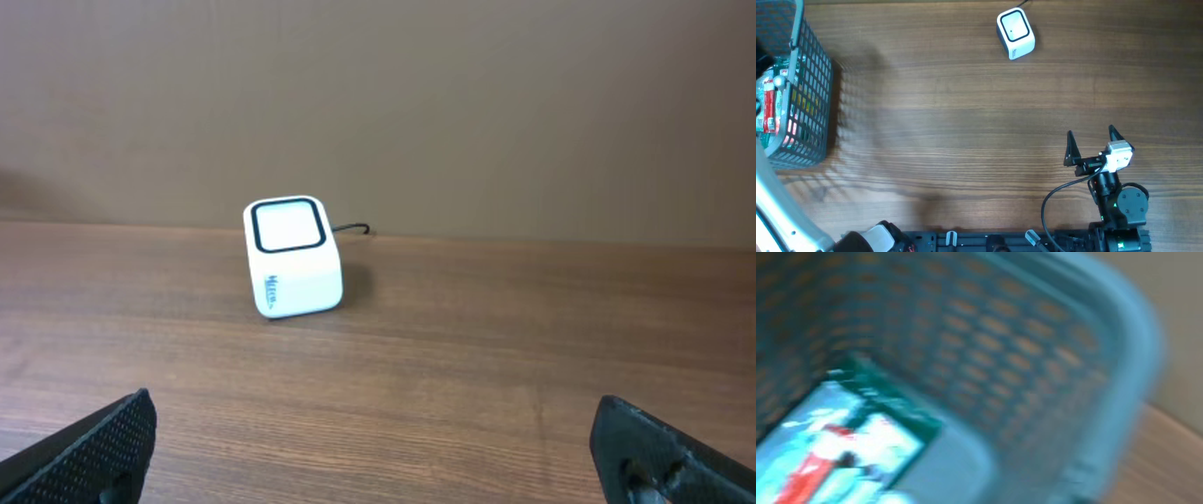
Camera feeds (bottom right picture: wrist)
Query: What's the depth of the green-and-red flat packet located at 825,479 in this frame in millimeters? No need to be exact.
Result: roughly 435 millimeters
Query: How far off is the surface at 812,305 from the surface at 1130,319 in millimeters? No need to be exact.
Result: roughly 282 millimeters
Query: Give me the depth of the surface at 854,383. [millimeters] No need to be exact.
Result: roughly 500 millimeters
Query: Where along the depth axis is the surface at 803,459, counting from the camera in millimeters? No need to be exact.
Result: roughly 440 millimeters
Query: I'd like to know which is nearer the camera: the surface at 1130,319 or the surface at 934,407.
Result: the surface at 1130,319
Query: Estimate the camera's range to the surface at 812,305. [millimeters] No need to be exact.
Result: roughly 415 millimeters
